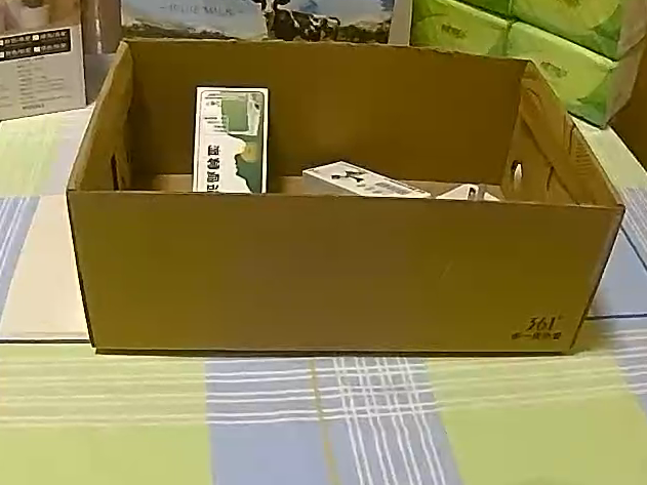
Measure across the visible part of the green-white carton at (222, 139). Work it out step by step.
Real span ≈ 5.6 cm
Endpoints: (194, 139), (268, 141)
Apparent span = √((268 - 194)² + (141 - 139)²) = 74 px
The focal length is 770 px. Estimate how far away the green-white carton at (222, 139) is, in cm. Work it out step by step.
Depth = focal length · real span / apparent span = 770 · 5.6 / 74 = 58.3 cm
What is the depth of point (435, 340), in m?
0.500
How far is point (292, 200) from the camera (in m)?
0.413
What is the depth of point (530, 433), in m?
0.468
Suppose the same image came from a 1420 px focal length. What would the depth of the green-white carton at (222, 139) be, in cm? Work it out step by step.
Depth = focal length · real span / apparent span = 1420 · 5.6 / 74 = 107.5 cm
